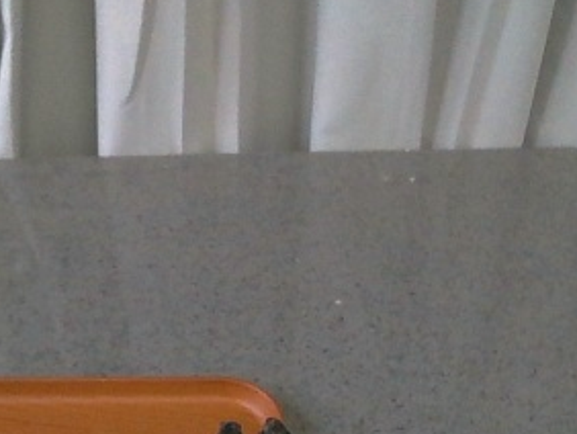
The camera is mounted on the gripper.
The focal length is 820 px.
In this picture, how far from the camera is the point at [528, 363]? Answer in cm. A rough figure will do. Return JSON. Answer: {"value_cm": 49}
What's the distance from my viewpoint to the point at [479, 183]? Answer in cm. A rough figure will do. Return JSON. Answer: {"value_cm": 68}
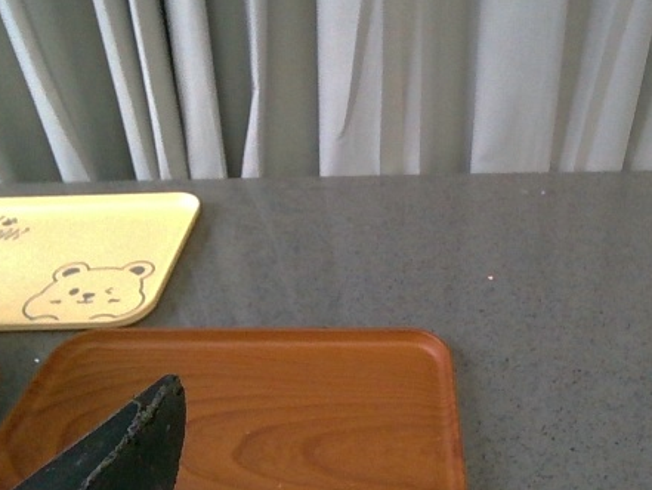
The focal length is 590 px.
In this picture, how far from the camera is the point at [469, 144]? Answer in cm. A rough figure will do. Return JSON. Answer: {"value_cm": 70}
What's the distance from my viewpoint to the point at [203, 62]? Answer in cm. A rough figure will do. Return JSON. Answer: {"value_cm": 66}
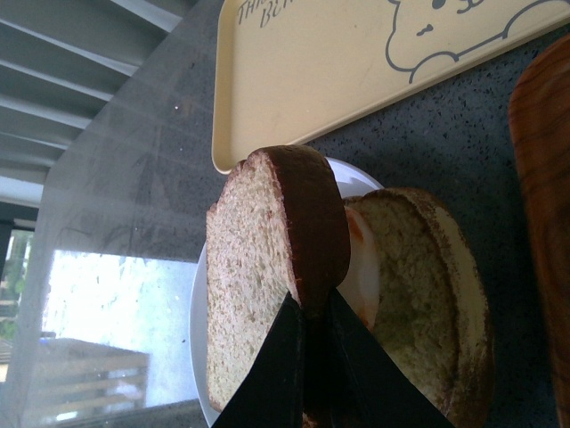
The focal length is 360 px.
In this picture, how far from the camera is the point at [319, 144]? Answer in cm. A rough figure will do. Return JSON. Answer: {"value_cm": 26}
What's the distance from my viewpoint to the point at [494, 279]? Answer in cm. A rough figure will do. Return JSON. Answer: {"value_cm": 16}
